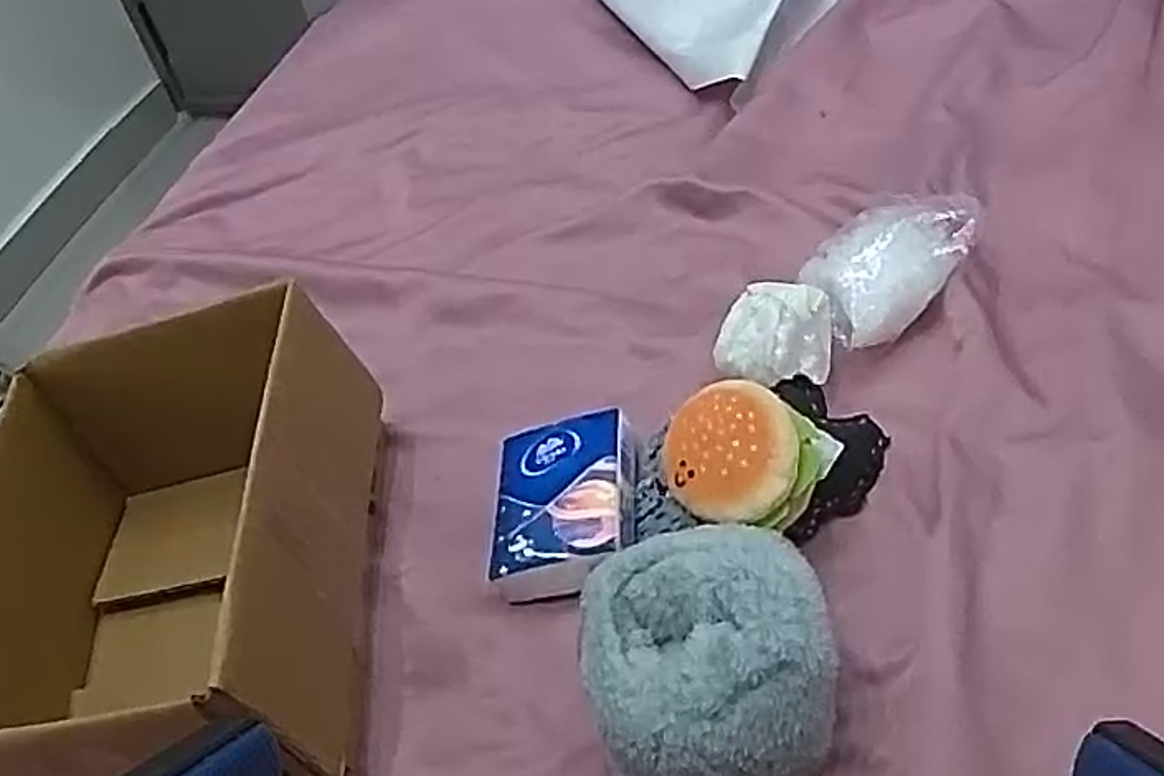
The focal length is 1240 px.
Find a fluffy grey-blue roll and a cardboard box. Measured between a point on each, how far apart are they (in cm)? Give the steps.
Fluffy grey-blue roll: pixel (707, 634), depth ≈ 36.6 cm
Cardboard box: pixel (157, 567), depth ≈ 54.1 cm
Gap in the image plane ≈ 25.1 cm
Depth gap = 54.1 - 36.6 = 17.5 cm
Distance = √(gap in the image plane² + depth gap²) = √(25.1² + 17.5²) = 30.6 cm
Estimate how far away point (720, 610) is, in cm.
37.2
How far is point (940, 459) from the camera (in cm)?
46.0
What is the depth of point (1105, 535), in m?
0.424
